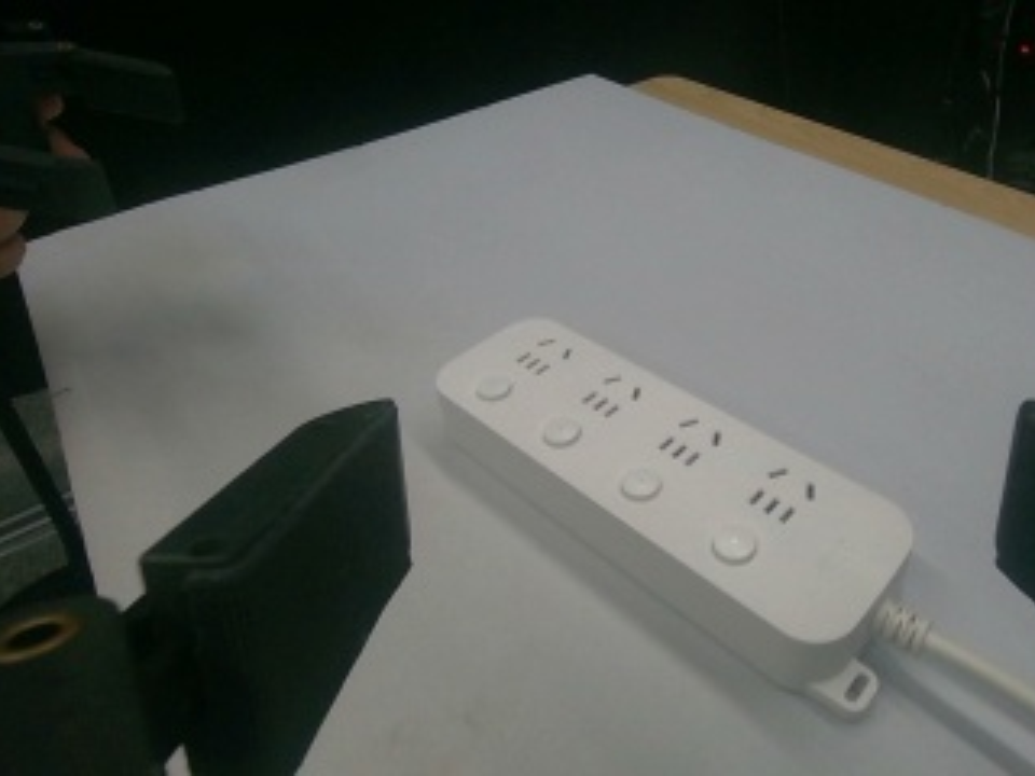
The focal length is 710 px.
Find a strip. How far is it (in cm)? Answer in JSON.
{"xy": [674, 486], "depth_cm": 25.6}
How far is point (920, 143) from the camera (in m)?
2.05
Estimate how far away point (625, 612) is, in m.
0.25
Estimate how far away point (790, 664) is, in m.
0.22
